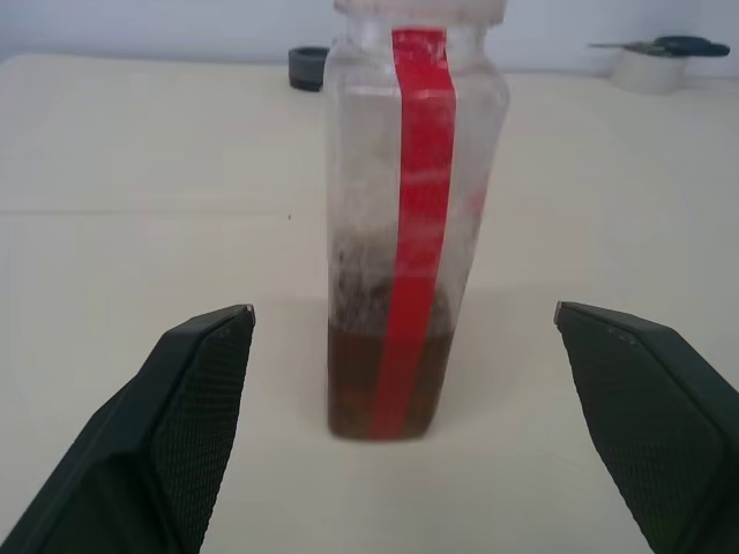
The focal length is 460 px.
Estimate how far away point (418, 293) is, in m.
0.144
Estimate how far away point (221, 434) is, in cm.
7.9
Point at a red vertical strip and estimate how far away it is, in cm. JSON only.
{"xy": [419, 49], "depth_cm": 11.1}
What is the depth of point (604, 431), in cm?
8.2
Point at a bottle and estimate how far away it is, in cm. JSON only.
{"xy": [413, 89], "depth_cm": 11.1}
